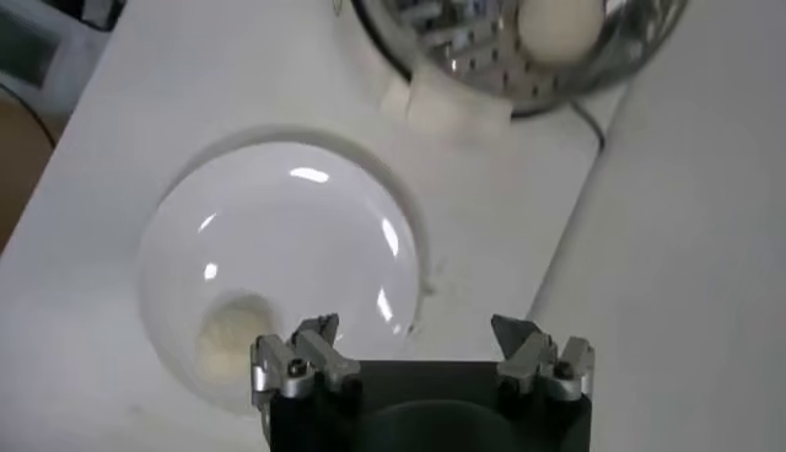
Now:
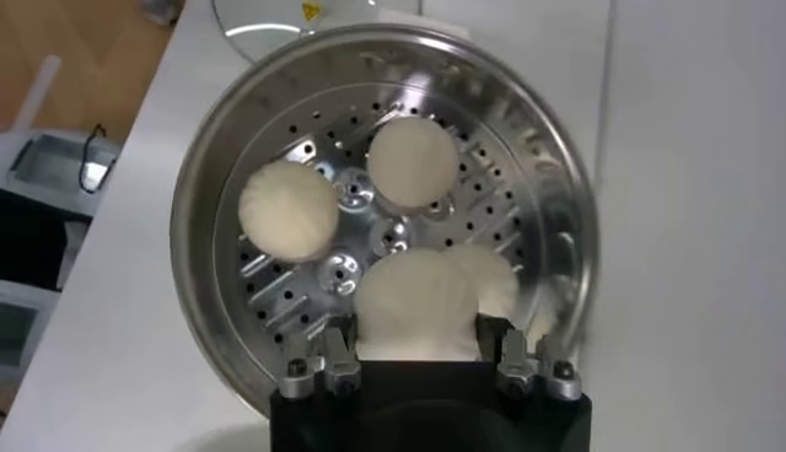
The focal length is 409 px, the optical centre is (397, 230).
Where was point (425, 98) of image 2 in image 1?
out of view
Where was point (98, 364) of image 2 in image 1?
[183, 37]
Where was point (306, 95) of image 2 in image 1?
out of view
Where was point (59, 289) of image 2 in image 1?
[84, 23]
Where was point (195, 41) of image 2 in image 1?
out of view
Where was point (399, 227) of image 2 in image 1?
out of view
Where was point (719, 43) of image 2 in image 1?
out of view
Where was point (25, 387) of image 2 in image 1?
[116, 37]
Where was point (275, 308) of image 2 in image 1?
out of view
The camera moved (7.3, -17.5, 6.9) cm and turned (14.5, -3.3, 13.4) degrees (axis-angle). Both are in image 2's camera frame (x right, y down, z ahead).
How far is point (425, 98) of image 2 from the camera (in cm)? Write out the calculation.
In image 1: out of view, so can't triangulate
Depth ≈ 36.7 cm
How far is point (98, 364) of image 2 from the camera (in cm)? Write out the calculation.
In image 1: (183, 37)
Lens distortion: small
Corrected for the turn = (183, 37) rotated by (-14.5, 3.3, -13.4) degrees = (201, 201)
Disparity in y = 201 - 364 = -163 px
Pixels from centre = 201 - 230 = -29 px
Depth = (focal length · move down - pixels from centre · move ahead) / disparity = (409 · (-17.5) - (-29) · 6.9) / (-163) = (-7157.5 - (-200.1)) / (-163) = -6957.4 / (-163) = 42.7 cm
